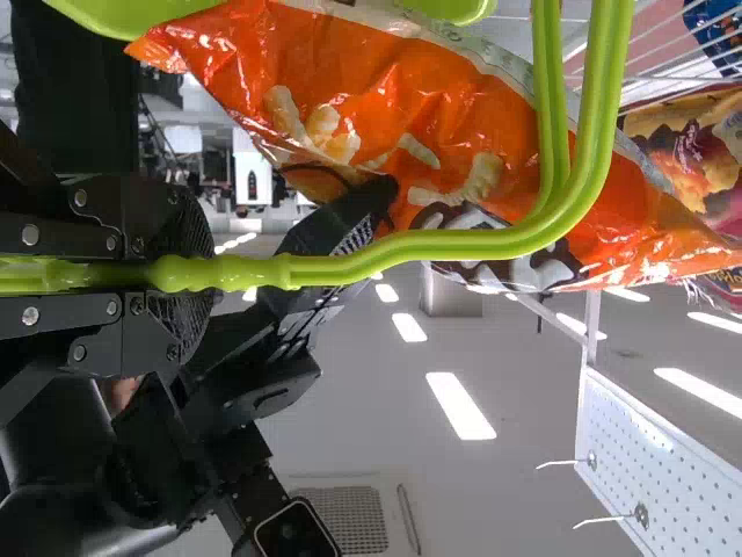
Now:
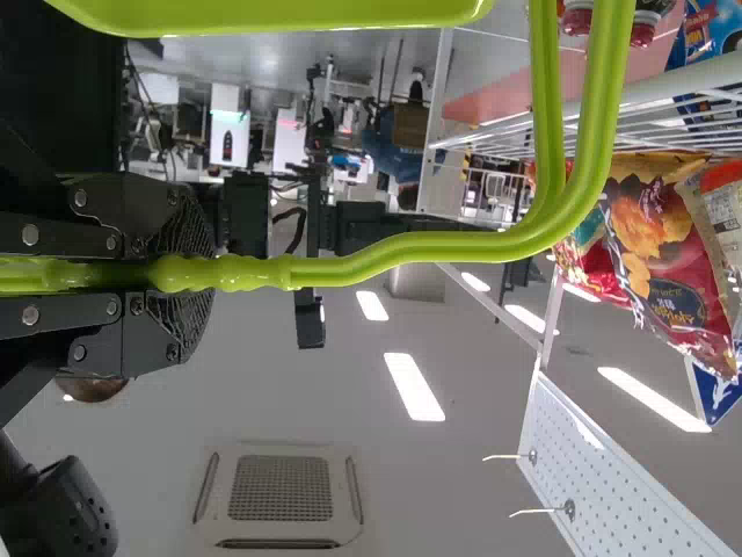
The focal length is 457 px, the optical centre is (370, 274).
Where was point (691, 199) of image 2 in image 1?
[734, 141]
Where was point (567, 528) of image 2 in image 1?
[641, 537]
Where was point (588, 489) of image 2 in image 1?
[660, 489]
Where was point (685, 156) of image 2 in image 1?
[720, 92]
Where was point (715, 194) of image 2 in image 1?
out of view
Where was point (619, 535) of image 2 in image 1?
[705, 540]
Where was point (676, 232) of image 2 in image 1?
[722, 180]
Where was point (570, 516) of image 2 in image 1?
[644, 524]
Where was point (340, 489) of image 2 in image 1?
[393, 518]
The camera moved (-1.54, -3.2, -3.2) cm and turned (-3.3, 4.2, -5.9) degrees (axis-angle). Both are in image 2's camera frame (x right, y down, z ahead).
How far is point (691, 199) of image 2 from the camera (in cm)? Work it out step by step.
In image 1: (734, 141)
Lens distortion: small
Corrected for the turn = (734, 141) rotated by (3.3, -4.2, 5.9) degrees = (700, 155)
Shift in y = 155 − 199 = -44 px
Pixels from centre = 155 − 274 = -119 px
Depth = (focal length × move down − pixels from centre × move ahead) ÷ shift = (457 × (-3.2) − (-119) × (-3.2)) ÷ (-44) = (-1462.4 − 380.8) ÷ (-44) = -1843.2 ÷ (-44) = 41.9 cm
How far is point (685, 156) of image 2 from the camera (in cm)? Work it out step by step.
In image 1: (720, 92)
Lens distortion: small
Corrected for the turn = (720, 92) rotated by (3.3, -4.2, 5.9) degrees = (694, 106)
Shift in y = 106 − 156 = -50 px
Pixels from centre = 106 − 274 = -168 px
Depth = (focal length × move down − pixels from centre × move ahead) ÷ shift = (457 × (-3.2) − (-168) × (-3.2)) ÷ (-50) = (-1462.4 − 537.6) ÷ (-50) = -2000 ÷ (-50) = 40.0 cm
